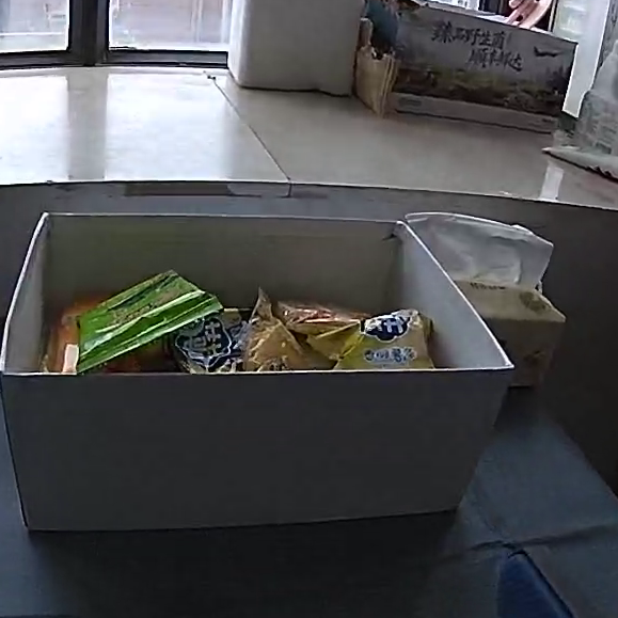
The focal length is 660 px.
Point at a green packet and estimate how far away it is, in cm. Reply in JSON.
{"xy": [133, 319], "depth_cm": 35.2}
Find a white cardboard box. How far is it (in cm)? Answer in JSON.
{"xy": [299, 444], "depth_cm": 36.7}
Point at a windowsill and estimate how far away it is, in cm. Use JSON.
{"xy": [139, 126], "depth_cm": 66.0}
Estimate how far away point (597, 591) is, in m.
0.369
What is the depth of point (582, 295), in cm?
67.6
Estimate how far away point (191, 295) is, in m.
0.345
